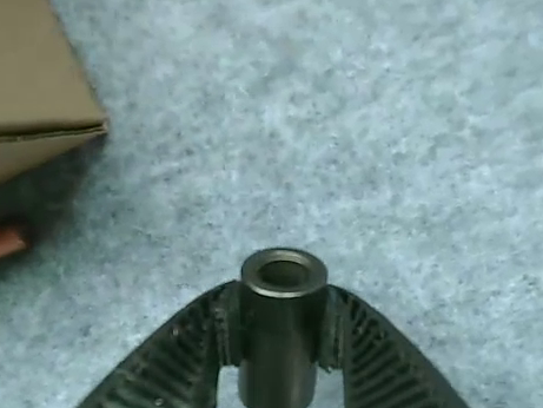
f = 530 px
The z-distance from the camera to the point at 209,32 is 14.1 cm.
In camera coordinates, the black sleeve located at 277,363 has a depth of 11.5 cm.
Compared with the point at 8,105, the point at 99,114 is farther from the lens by 3.3 cm.
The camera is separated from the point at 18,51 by 12.6 cm.
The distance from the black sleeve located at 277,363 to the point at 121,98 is 8.4 cm.
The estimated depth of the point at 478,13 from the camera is 12.6 cm.
